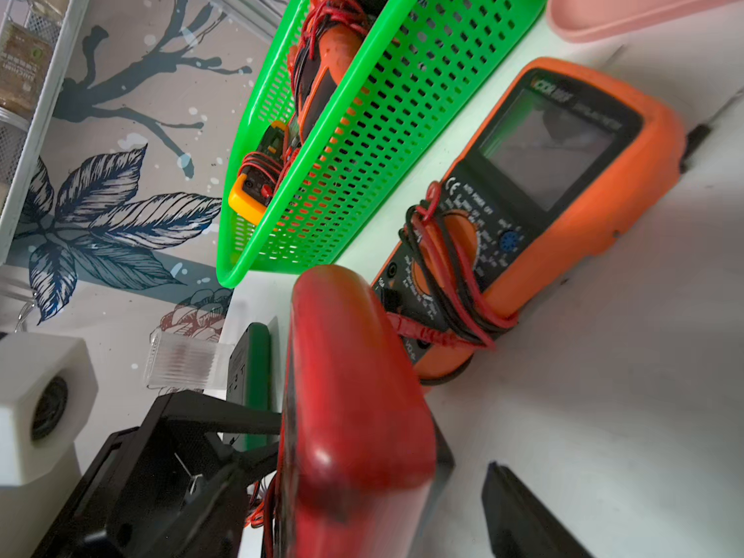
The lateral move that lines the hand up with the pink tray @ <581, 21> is 12.2cm right.
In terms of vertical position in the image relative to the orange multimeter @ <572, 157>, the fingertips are further down.
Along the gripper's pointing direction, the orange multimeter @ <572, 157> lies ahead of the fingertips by 8.0cm.
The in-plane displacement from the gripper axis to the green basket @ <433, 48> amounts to 4.2cm right and 12.2cm up.
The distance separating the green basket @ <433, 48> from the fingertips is 22.5cm.
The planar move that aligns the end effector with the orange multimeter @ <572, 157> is 8.3cm right and 7.4cm up.
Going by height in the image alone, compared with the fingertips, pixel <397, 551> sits lower.
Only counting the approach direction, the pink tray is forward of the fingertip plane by 16.8cm.
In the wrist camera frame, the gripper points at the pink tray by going up.
